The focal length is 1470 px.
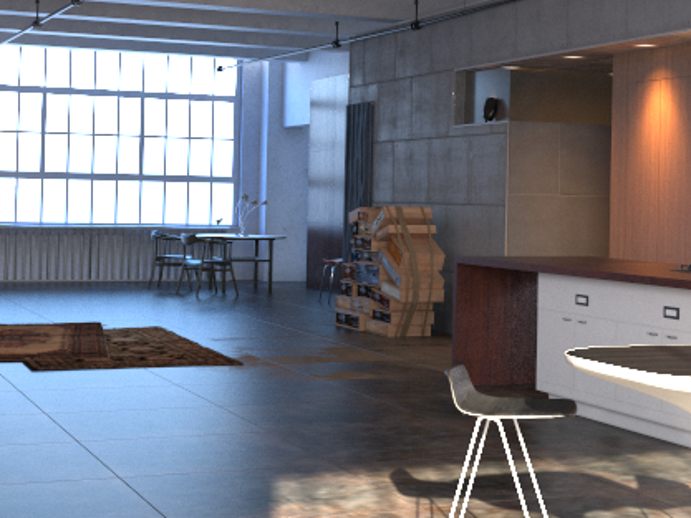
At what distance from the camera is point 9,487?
23.1 feet

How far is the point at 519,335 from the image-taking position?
11.0 m

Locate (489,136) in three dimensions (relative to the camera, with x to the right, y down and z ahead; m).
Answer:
(1.41, -1.20, 14.24)

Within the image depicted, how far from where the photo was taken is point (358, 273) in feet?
50.8

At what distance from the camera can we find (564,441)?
27.7 ft

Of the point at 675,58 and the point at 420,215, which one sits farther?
the point at 420,215

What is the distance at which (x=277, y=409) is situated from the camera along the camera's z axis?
960 cm

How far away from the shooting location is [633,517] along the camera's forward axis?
644 centimetres

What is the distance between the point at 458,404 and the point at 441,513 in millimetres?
1991

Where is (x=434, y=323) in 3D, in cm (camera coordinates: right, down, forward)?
(95, 68, 1547)

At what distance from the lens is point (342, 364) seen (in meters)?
12.2

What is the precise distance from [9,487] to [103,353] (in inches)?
220

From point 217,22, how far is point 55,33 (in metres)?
2.73

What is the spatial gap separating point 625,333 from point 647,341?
0.24m

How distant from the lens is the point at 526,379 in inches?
435

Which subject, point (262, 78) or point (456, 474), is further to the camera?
point (262, 78)

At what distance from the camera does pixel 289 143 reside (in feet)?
78.4

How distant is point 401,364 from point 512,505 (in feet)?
18.2

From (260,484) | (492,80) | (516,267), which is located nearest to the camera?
(260,484)

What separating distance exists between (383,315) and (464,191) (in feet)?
4.90

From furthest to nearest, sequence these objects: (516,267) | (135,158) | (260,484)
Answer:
1. (135,158)
2. (516,267)
3. (260,484)

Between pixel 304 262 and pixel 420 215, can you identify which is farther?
pixel 304 262

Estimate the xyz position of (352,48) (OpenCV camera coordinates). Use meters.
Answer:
(0.08, -2.57, 17.85)
